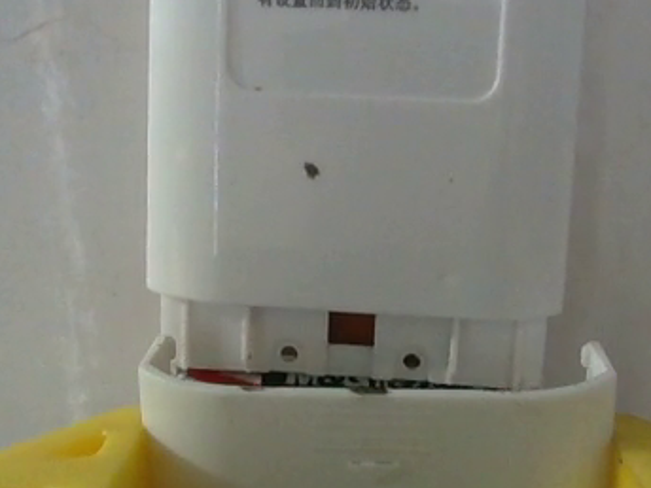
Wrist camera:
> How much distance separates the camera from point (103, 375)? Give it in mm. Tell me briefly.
Looks like 114 millimetres.
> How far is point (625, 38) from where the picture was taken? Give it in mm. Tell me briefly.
About 98 millimetres from the camera.
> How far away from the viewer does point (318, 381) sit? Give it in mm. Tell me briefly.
Roughly 92 millimetres from the viewpoint.
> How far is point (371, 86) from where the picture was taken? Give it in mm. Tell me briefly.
Estimated at 85 millimetres.
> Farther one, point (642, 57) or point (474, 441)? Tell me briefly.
The more distant is point (642, 57).
